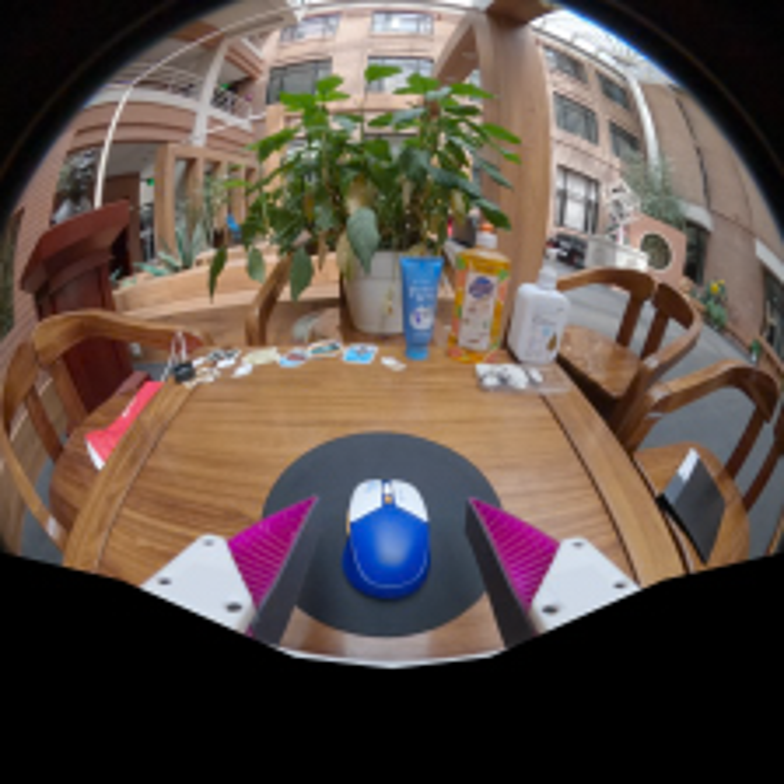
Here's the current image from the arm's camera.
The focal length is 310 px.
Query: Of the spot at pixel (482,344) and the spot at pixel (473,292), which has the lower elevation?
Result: the spot at pixel (482,344)
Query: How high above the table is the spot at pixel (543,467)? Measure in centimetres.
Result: roughly 0.0 cm
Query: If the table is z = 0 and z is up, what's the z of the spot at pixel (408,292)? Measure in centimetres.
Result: roughly 10.7 cm
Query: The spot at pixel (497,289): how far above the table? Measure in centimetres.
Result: roughly 12.6 cm
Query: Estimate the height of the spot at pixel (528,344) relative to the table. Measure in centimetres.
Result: roughly 3.9 cm
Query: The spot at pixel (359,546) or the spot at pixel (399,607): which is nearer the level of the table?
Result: the spot at pixel (399,607)
